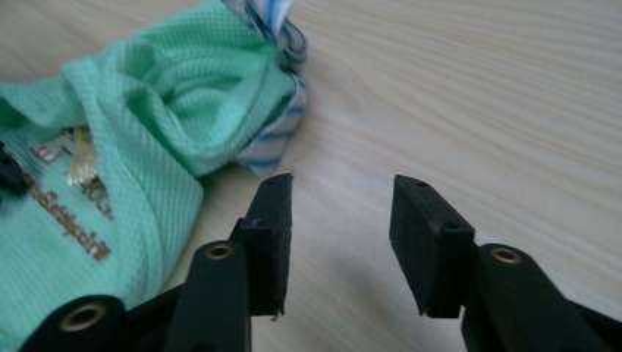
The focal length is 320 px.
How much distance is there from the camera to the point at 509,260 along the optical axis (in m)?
0.066

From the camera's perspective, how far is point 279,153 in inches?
6.46

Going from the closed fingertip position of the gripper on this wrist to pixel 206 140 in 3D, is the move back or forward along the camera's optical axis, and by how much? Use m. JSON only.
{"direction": "forward", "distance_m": 0.029}

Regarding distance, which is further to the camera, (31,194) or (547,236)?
(31,194)

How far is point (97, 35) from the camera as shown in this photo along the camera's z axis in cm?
23.8

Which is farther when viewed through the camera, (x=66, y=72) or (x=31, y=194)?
(x=31, y=194)

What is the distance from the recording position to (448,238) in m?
0.070

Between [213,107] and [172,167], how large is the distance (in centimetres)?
4.1

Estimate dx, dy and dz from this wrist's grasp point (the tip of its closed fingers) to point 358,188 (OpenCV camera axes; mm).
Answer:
(14, 0, 42)

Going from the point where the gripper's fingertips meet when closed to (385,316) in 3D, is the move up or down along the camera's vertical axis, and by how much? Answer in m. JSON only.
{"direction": "down", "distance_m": 0.049}

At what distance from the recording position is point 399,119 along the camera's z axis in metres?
0.173

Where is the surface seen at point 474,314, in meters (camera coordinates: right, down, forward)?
(0.035, 0.030, 0.068)

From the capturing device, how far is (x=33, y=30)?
25.0 centimetres

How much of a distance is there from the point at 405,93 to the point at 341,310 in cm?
12.2

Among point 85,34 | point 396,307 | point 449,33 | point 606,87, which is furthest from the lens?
point 85,34

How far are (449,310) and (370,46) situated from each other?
173 millimetres

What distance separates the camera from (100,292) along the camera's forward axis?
14.0 cm

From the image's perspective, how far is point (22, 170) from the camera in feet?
0.540

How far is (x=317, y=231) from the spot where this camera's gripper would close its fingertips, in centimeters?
3.9

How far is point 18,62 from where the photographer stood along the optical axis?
23.1 centimetres

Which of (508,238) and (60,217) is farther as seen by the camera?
(60,217)

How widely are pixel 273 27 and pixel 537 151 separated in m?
0.141

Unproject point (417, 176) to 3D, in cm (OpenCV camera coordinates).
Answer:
(5.2, 0.0, 15.5)

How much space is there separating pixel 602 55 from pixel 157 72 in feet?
0.798

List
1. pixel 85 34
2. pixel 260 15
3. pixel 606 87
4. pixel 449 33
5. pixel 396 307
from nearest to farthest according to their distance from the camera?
pixel 396 307
pixel 260 15
pixel 606 87
pixel 449 33
pixel 85 34

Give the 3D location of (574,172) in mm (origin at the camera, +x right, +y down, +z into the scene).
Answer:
(124, -2, 148)

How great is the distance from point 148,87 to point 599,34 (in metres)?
0.252
